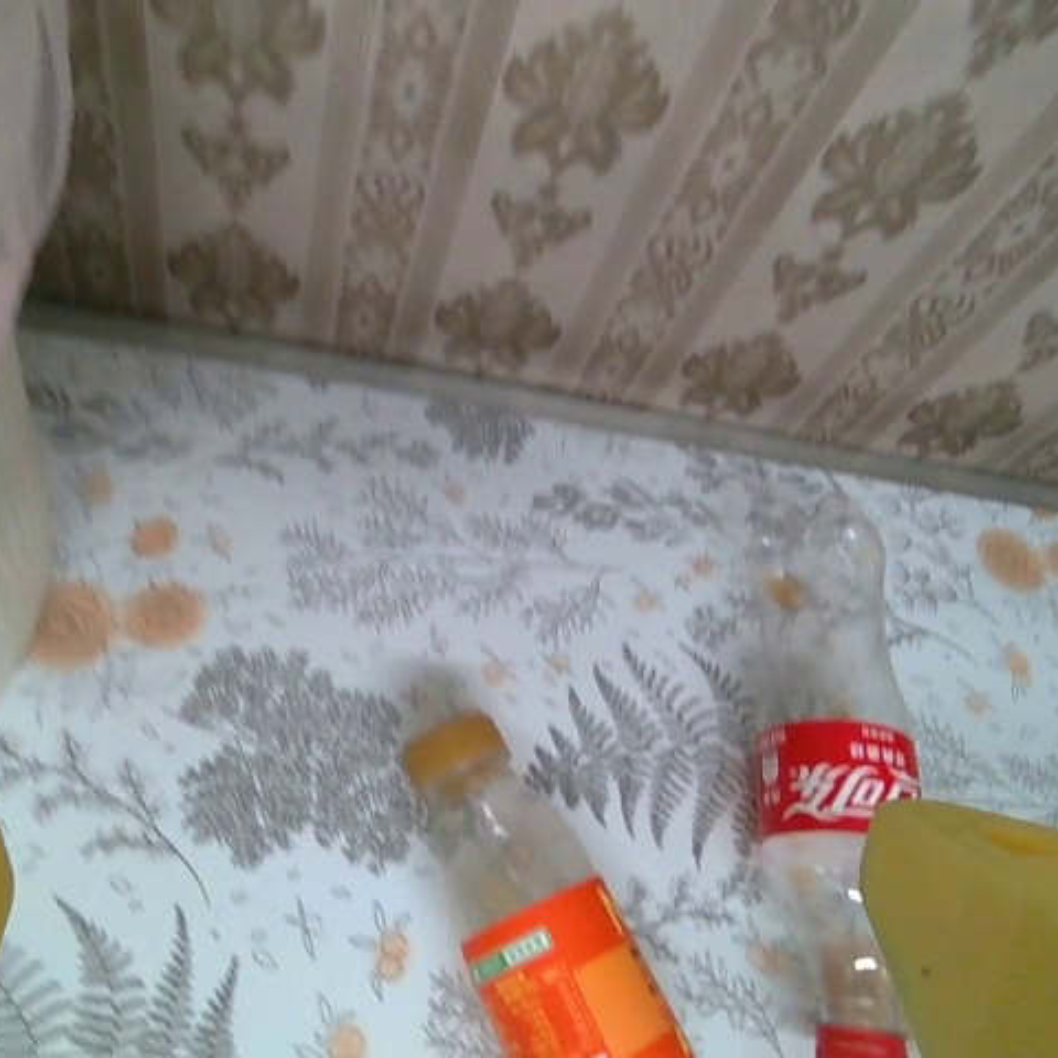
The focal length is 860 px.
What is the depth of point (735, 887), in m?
0.360
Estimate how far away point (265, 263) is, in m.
0.438
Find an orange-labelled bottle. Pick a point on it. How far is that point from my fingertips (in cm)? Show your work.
Where the fingertips would meet: at (434, 844), depth: about 9.4 cm
Orange-labelled bottle: at (558, 970), depth: about 27.7 cm
Forward = object depth - fingertip depth = 27.7 - 9.4 = 18.3 cm
Right of the fingertips: about 4.4 cm
Down from the fingertips: about 10.9 cm
Total distance = sqrt(forward^2 + right^2 + down^2) = sqrt(18.3^2 + 4.4^2 + 10.9^2) = 21.7 cm
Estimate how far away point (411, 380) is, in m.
0.472
